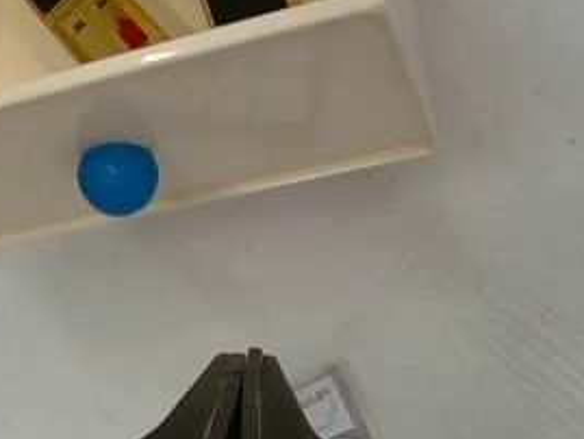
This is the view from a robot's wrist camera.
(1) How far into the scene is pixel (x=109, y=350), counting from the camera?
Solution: 323 mm
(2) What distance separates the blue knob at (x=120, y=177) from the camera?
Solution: 196 mm
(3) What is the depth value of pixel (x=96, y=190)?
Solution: 197 mm
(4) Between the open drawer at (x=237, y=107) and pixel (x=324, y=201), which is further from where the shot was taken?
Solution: pixel (x=324, y=201)
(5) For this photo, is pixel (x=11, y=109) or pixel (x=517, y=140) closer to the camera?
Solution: pixel (x=11, y=109)
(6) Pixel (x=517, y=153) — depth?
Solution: 298 mm
